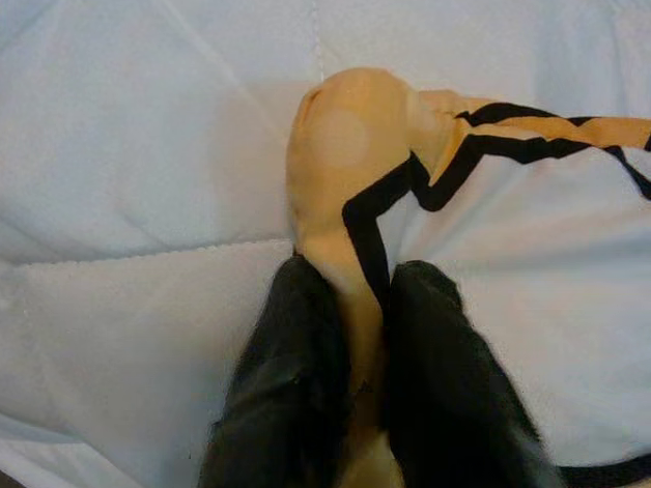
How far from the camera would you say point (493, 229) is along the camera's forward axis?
104 mm

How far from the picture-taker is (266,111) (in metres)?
0.100

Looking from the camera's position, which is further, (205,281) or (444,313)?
(205,281)

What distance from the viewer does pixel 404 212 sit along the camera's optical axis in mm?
96

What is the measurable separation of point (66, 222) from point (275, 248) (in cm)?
4.5

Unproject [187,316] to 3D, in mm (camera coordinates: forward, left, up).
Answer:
(93, 31, -16)

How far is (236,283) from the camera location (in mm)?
95

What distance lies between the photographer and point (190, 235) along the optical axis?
0.309 feet

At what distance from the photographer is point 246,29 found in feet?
0.324

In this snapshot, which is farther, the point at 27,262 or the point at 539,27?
the point at 539,27

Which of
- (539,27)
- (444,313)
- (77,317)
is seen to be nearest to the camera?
(444,313)

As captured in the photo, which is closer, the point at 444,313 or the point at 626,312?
the point at 444,313

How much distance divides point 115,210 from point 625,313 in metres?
0.121

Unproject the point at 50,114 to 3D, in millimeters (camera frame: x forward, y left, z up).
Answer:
(91, 60, 28)

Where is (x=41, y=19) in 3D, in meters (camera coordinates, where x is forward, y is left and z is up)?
(0.091, 0.062, 0.049)

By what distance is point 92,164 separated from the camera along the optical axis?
91 millimetres

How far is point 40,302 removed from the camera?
0.305ft

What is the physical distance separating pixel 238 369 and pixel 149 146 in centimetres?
5.7

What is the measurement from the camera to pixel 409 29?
11.2 cm

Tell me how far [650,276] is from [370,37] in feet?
0.300

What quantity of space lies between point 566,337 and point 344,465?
6.2 centimetres

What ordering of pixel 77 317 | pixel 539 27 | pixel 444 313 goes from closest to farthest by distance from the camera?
pixel 444 313 → pixel 77 317 → pixel 539 27

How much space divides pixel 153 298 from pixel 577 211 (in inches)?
4.10
